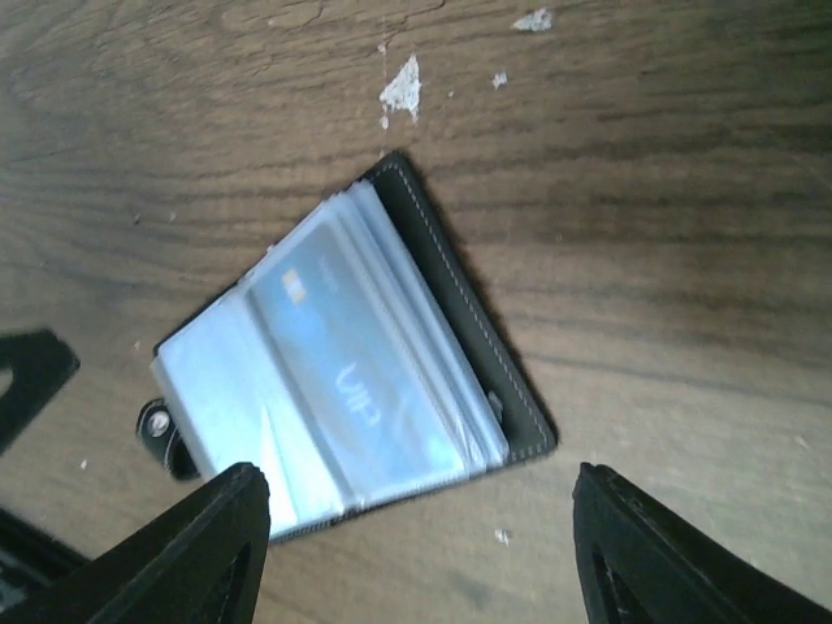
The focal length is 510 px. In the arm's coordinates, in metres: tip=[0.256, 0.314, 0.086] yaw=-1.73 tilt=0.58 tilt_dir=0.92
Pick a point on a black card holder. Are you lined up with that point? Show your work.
Black card holder: pixel (527, 423)
Going straight down, the gripper lands at: (532, 393)
Gap right in the picture ≈ -0.002 m
Gap up in the picture ≈ -0.009 m
Picture right, in the arm's axes = (cos(yaw), sin(yaw)) = (cos(-1.73), sin(-1.73)) = (-0.159, -0.987)
Picture up, in the arm's axes = (-sin(yaw), cos(yaw)) = (0.987, -0.159)
Move = gap right × picture right + gap up × picture up = -0.002 × (-0.159, -0.987) + (-0.009) × (0.987, -0.159) = (-0.009, 0.003) m
Target = tip + move = (0.256, 0.314) + (-0.009, 0.003) = (0.247, 0.317) m
Distance to move = √((-0.009)² + 0.003²) = 0.009 m
Lined up (within 0.02 m)? 0.009 < 0.02, so yes
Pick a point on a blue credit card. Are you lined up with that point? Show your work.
Blue credit card: pixel (377, 421)
Going straight down, the gripper lands at: (532, 393)
Gap right in the picture ≈ -0.048 m
Gap up in the picture ≈ -0.015 m
Picture right, in the arm's axes = (cos(yaw), sin(yaw)) = (cos(-1.73), sin(-1.73)) = (-0.159, -0.987)
Picture up, in the arm's axes = (-sin(yaw), cos(yaw)) = (0.987, -0.159)
Move = gap right × picture right + gap up × picture up = -0.048 × (-0.159, -0.987) + (-0.015) × (0.987, -0.159) = (-0.007, 0.050) m
Target = tip + move = (0.256, 0.314) + (-0.007, 0.050) = (0.249, 0.364) m
Distance to move = √((-0.007)² + 0.050²) = 0.050 m
Lined up (within 0.02 m)? 0.050 ≥ 0.02, so no
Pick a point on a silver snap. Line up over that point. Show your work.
Silver snap: pixel (160, 419)
Going straight down, the gripper lands at: (532, 393)
Gap right in the picture ≈ -0.169 m
Gap up in the picture ≈ -0.038 m
Picture right, in the arm's axes = (cos(yaw), sin(yaw)) = (cos(-1.73), sin(-1.73)) = (-0.159, -0.987)
Picture up, in the arm's axes = (-sin(yaw), cos(yaw)) = (0.987, -0.159)
Move = gap right × picture right + gap up × picture up = -0.169 × (-0.159, -0.987) + (-0.038) × (0.987, -0.159) = (-0.011, 0.173) m
Target = tip + move = (0.256, 0.314) + (-0.011, 0.173) = (0.245, 0.487) m
Distance to move = √((-0.011)² + 0.173²) = 0.173 m
Lined up to begin with (within 0.02 m)? 0.173 ≥ 0.02, so no
